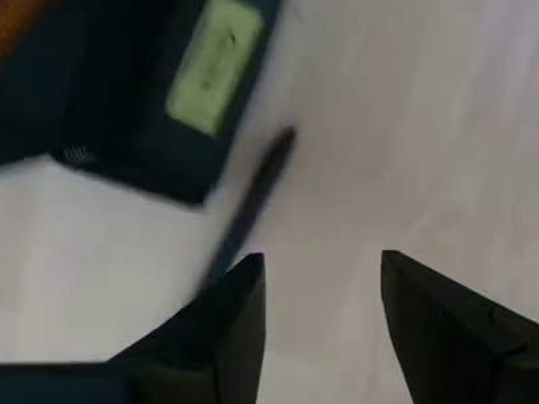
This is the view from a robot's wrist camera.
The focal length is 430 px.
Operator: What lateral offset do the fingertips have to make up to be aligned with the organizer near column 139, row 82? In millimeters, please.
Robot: left by 66 millimeters
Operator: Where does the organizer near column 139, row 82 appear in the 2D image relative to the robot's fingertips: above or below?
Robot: above
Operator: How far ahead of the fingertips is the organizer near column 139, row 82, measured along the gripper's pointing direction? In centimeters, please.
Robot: 7 centimeters
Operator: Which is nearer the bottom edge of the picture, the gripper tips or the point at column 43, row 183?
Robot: the gripper tips
